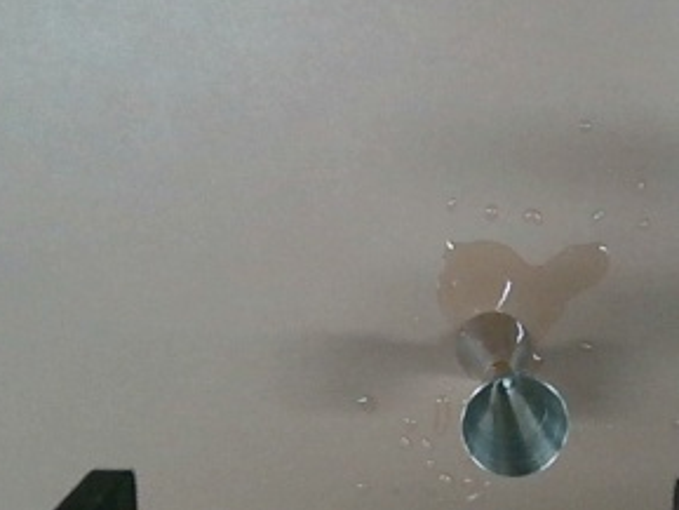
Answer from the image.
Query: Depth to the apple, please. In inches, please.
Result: The camera can't see the apple from here.
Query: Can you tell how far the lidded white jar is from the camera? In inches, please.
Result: I can't answer that: there isn't a lidded white jar in the photo.
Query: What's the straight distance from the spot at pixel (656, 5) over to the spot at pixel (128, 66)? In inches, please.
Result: I get 11.4 inches.
